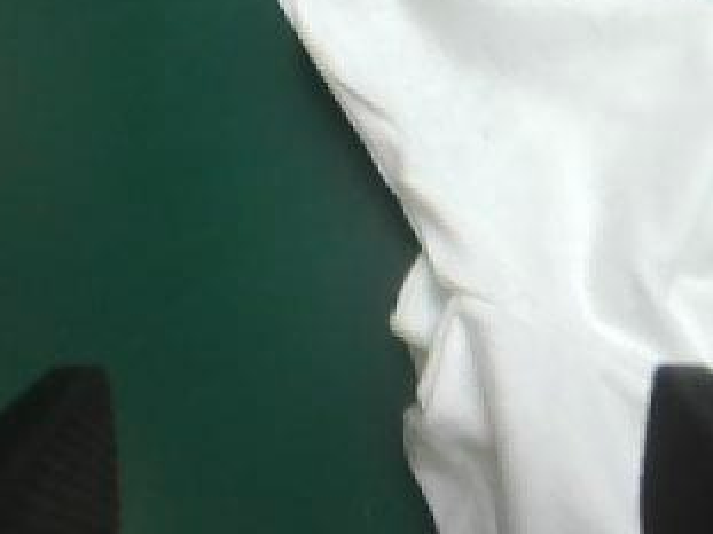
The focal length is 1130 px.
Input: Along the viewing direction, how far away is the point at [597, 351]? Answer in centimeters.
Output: 34 cm
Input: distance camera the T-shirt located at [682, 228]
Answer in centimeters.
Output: 33 cm
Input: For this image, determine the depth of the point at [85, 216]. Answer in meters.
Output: 0.37 m
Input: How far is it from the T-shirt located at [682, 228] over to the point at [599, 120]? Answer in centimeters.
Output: 4 cm
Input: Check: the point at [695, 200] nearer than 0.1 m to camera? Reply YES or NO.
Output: NO
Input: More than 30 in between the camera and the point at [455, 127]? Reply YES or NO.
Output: NO
